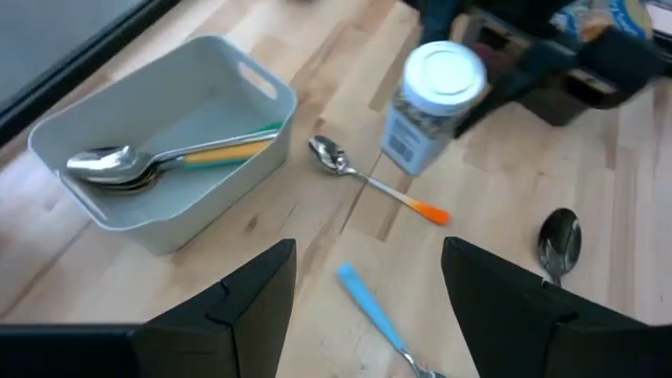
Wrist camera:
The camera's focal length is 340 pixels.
in the picture, is the round white lid at (444, 69) down or up relative to the black spoon at (559, 245)?
(A) down
(B) up

(B) up

would the black spoon at (559, 245) travel farther from the camera or closer to it on its way to the jar at (439, 89)?
(A) closer
(B) farther

(A) closer

Keeping the black spoon at (559, 245) where it is, which way must the jar at (439, 89) be moved to reach it, right or left?
(A) left
(B) right

(B) right

